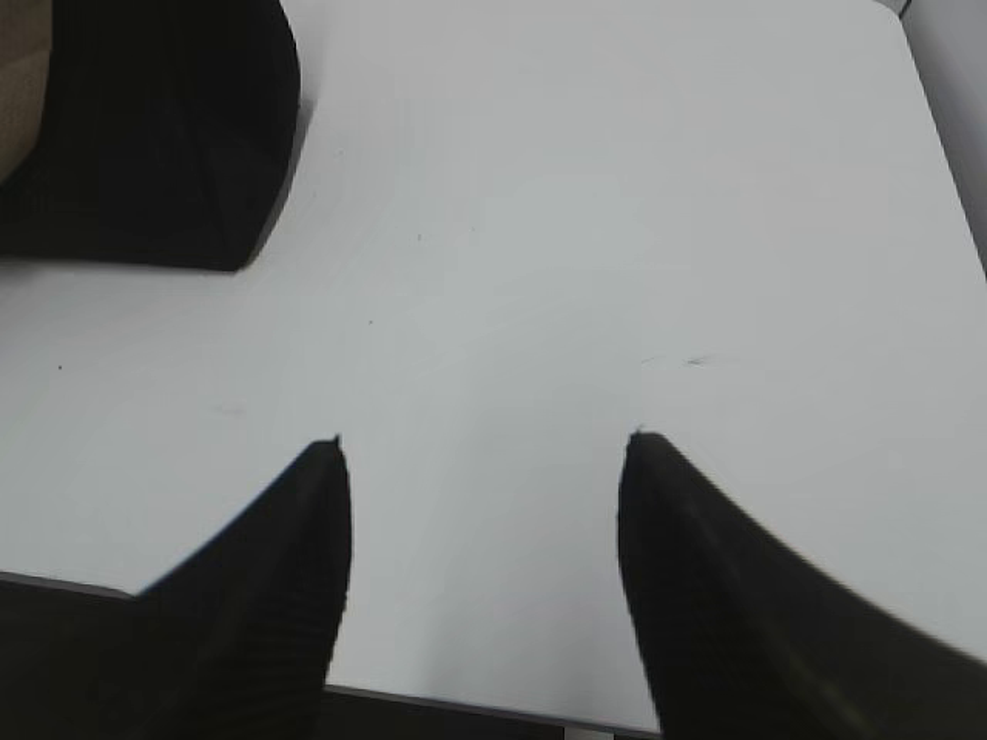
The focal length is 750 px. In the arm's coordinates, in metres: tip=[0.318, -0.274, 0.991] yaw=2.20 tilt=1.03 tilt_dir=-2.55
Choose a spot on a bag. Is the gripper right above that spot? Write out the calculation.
Bag: at (156, 139)
Going straight down, the gripper lands at: (451, 720)
Offset right in the picture ≈ -0.139 m
Offset up in the picture ≈ 0.230 m
Picture right, in the arm's axes = (cos(yaw), sin(yaw)) = (cos(2.20), sin(2.20)) = (-0.589, 0.808)
Picture up, in the arm's axes = (-sin(yaw), cos(yaw)) = (-0.808, -0.589)
Move = offset right · picture right + offset up · picture up = -0.139 · (-0.589, 0.808) + 0.230 · (-0.808, -0.589) = (-0.104, -0.248) m
Target = tip + move = (0.318, -0.274) + (-0.104, -0.248) = (0.214, -0.522) m
Length of the move = √((-0.104)² + (-0.248)²) = 0.269 m
Lined up (within 0.02 m)? 0.269 ≥ 0.02, so no
